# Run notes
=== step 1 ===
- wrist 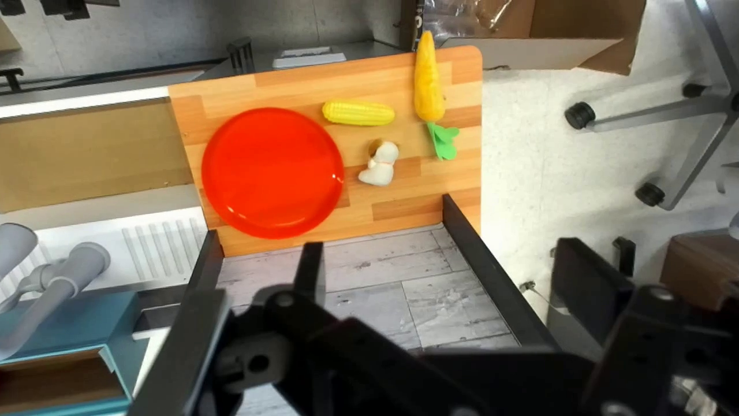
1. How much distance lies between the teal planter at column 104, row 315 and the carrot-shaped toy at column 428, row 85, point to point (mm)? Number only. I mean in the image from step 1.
494
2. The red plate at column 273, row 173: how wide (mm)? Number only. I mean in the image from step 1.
188
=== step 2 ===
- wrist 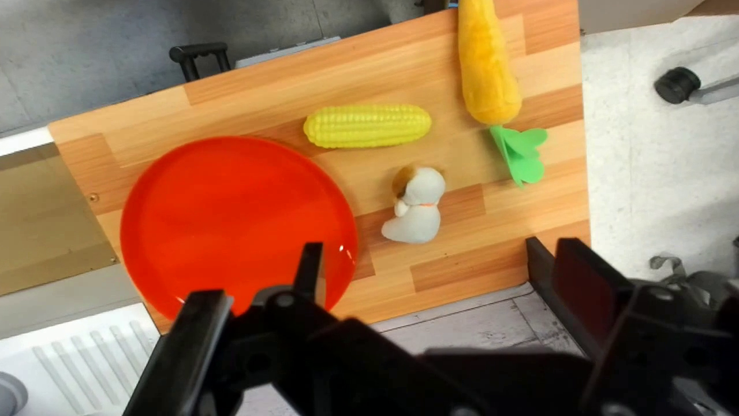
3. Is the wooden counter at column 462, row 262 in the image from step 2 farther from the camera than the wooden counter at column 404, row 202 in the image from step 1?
No
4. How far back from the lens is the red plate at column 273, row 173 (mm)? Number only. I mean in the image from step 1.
571
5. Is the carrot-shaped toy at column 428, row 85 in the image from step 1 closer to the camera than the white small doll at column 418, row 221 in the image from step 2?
No
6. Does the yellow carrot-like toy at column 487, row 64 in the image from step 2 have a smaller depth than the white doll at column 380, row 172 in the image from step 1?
Yes
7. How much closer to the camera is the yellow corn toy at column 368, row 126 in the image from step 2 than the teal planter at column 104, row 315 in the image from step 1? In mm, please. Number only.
229
